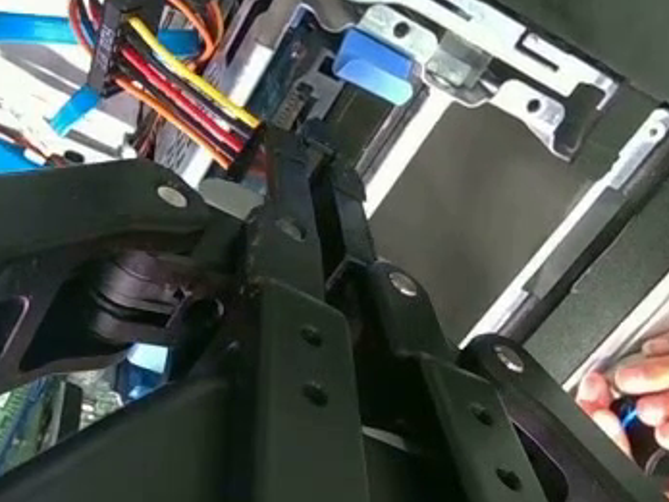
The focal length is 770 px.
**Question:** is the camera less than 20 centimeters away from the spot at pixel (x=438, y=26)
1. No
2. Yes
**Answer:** 2

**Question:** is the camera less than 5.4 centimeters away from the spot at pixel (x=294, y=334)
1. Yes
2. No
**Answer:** 2

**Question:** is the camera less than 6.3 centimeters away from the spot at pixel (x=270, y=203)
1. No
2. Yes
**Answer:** 1

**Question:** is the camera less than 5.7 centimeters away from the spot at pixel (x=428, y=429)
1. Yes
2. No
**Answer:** 2

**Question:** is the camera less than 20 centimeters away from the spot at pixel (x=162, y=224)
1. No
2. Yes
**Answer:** 2

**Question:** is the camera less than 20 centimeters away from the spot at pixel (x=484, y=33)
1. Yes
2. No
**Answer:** 1

